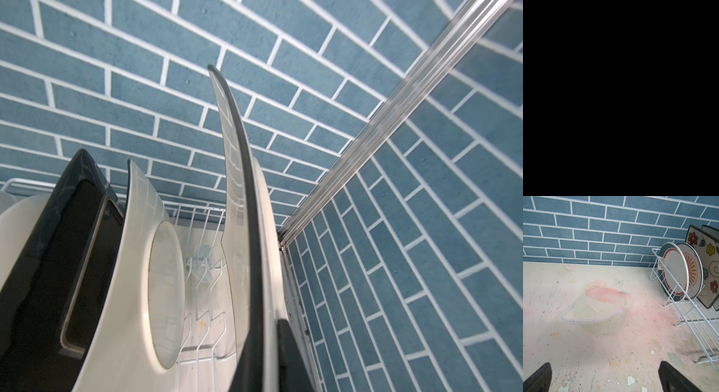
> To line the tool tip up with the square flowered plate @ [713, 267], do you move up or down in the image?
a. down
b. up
b.
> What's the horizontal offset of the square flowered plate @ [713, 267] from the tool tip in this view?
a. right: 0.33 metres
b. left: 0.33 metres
a.
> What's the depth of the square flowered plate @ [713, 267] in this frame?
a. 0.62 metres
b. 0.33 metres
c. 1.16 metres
b.
